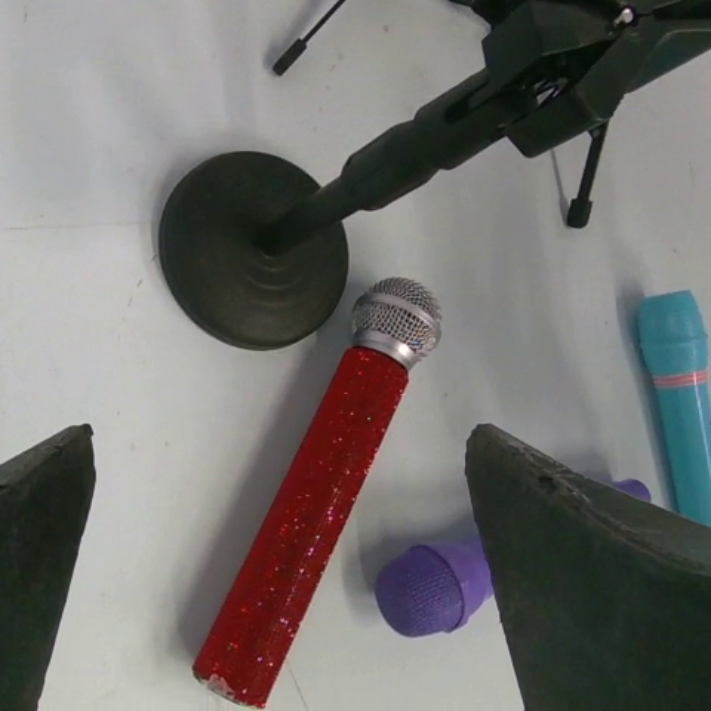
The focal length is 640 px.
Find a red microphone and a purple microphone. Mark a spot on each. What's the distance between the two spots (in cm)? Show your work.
Red microphone: at (397, 314), depth ≈ 34.1 cm
Purple microphone: at (431, 585), depth ≈ 33.6 cm
Gap across the image ≈ 14.4 cm
Depth gap = 34.1 − 33.6 = 0.5 cm
Straight-line distance = √(gap across the image² + depth gap²) = √(14.4² + 0.5²) = 14.4 cm
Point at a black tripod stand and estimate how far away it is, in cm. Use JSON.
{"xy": [252, 237], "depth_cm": 33.7}
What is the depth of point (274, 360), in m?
0.35
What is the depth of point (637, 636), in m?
0.08
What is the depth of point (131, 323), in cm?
32.0
